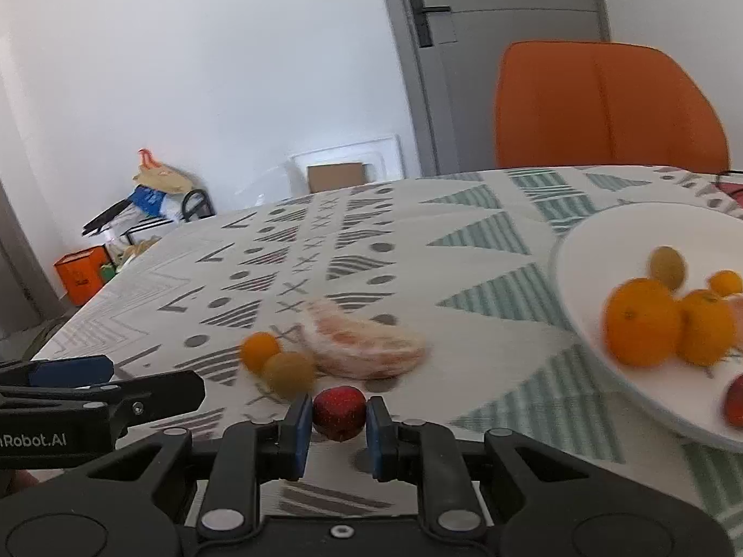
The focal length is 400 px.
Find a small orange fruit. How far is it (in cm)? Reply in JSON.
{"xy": [641, 313], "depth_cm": 14.0}
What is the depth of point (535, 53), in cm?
53.2
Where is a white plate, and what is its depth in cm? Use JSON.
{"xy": [605, 252], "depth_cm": 20.4}
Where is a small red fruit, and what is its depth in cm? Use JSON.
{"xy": [337, 408], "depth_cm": 12.4}
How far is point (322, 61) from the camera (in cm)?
139.2
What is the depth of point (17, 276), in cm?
208.0
